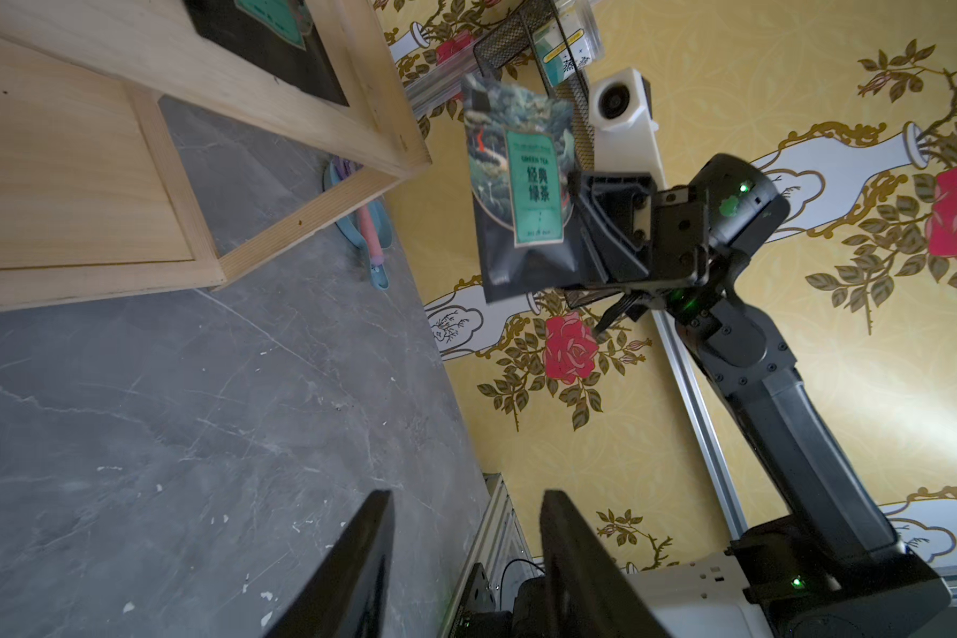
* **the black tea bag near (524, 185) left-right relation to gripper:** right
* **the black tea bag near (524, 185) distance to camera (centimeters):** 16.6
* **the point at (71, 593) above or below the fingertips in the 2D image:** below
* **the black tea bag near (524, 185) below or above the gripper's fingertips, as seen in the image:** above
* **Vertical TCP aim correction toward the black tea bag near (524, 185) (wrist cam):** up
